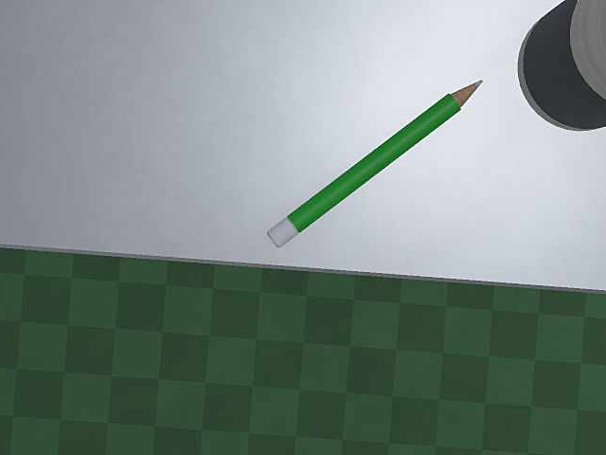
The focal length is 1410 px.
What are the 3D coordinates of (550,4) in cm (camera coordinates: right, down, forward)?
(13.1, -11.8, 74.4)

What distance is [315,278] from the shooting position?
149.1 cm

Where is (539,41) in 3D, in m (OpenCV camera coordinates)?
(0.116, -0.091, 0.691)

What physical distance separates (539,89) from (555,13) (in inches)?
1.79

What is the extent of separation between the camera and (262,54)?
0.74 metres

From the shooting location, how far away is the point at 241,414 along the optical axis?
148.6 centimetres

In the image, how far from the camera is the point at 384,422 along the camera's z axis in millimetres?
1493

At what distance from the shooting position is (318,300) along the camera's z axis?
149.1 cm

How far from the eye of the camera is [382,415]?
1.49m

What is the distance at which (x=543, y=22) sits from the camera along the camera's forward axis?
69.9 cm

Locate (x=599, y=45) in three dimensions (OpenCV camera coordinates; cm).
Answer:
(12.6, -7.7, 59.6)

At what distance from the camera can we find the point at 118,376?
148.1cm

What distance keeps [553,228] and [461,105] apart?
0.268ft

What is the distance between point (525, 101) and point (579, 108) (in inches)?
2.94

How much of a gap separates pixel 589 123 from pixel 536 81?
34mm

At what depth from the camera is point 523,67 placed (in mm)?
728
